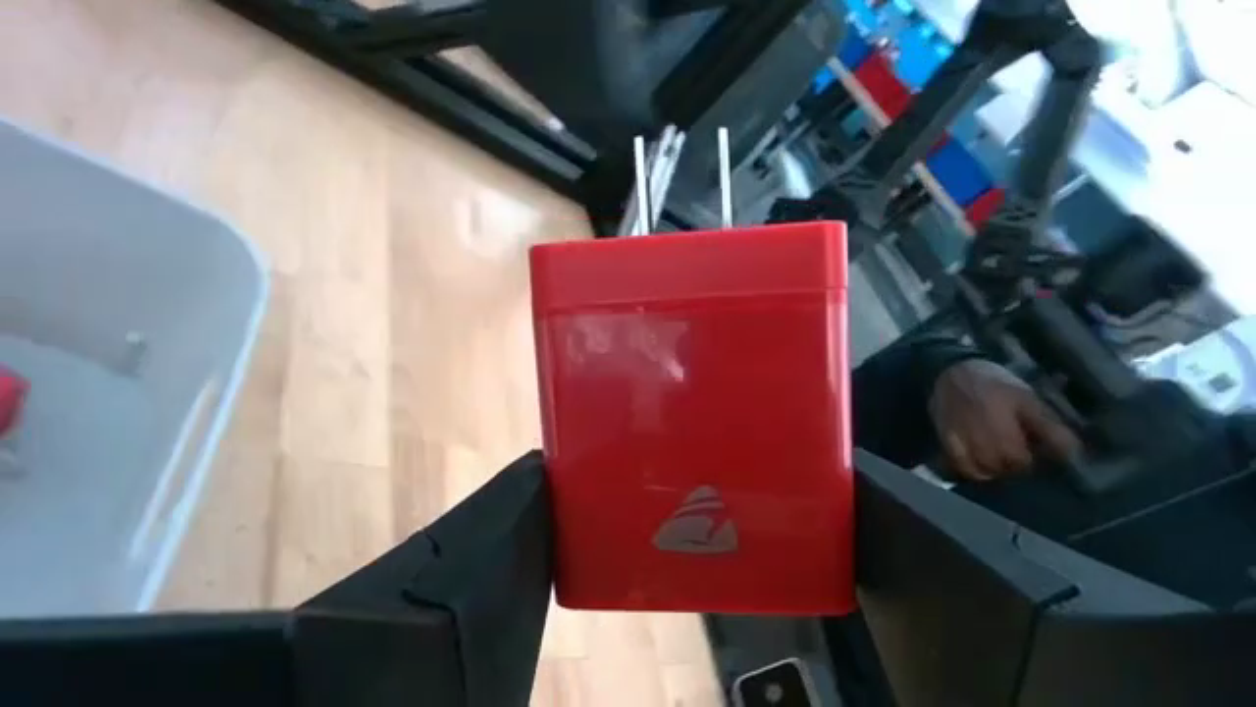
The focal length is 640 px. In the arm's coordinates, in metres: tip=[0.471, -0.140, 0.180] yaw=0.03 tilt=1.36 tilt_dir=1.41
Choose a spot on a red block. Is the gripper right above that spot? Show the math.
Red block: at (691, 411)
Going straight down, the gripper lands: below the image
Error right in the image ≈ -0.014 m
Error up in the image ≈ -0.008 m, after correcting for the viewing angle (in raw pixels, the point is above the landing spot)
Image right, in the arm's axes = (cos(yaw), sin(yaw)) = (cos(0.03), sin(0.03)) = (1.000, 0.030)
Image up, in the arm's axes = (-sin(yaw), cos(yaw)) = (-0.030, 1.000)
Move = error right × image right + error up × image up = -0.014 × (1.000, 0.030) + (-0.008) × (-0.030, 1.000) = (-0.014, -0.008) m
Goal = tip + move = (0.471, -0.140) + (-0.014, -0.008) = (0.457, -0.148) m
Length of the move = √((-0.014)² + (-0.008)²) = 0.016 m
Lined up (within 0.02 m)? 0.016 < 0.02, so yes
